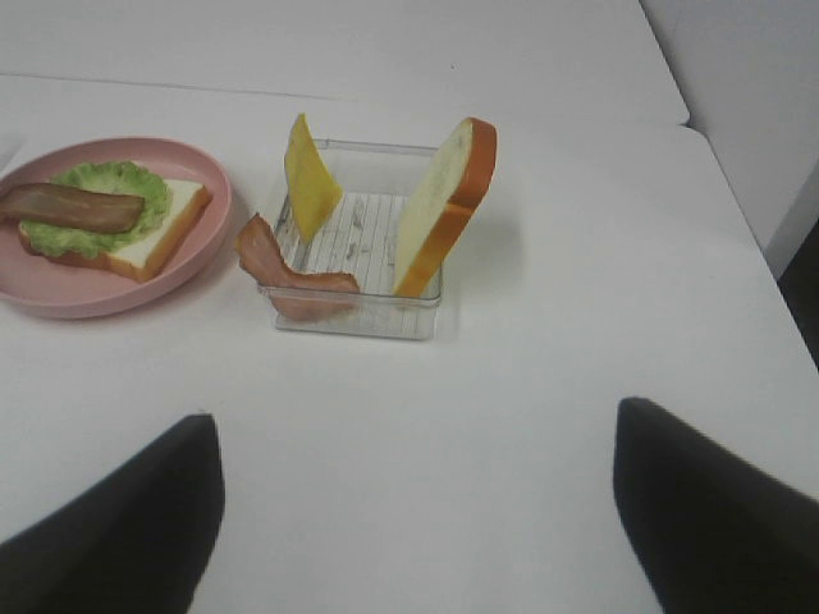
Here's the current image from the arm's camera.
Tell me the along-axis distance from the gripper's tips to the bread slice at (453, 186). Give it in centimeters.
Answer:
32.6 centimeters more.
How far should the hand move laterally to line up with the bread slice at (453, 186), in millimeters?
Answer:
That's 36 millimeters right.
